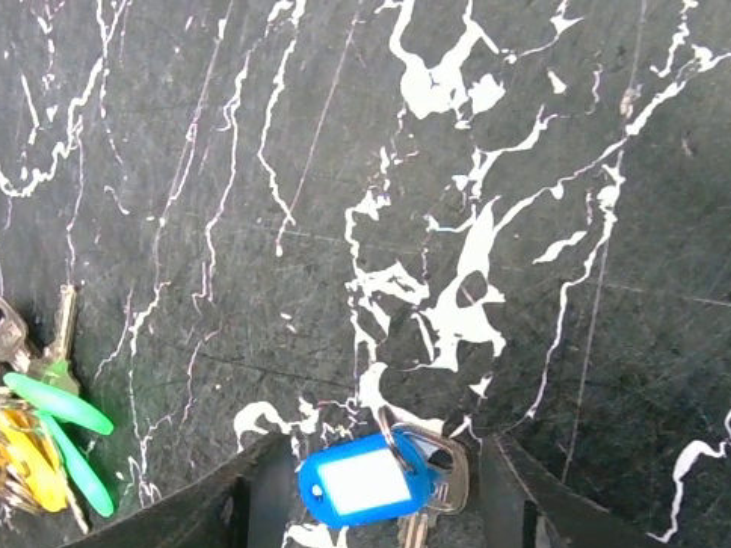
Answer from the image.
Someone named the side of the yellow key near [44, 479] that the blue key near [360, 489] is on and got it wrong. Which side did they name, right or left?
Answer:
left
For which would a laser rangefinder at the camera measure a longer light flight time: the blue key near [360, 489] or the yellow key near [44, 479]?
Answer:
the yellow key
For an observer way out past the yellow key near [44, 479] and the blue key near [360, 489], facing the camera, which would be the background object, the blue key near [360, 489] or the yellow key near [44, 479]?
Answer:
the blue key
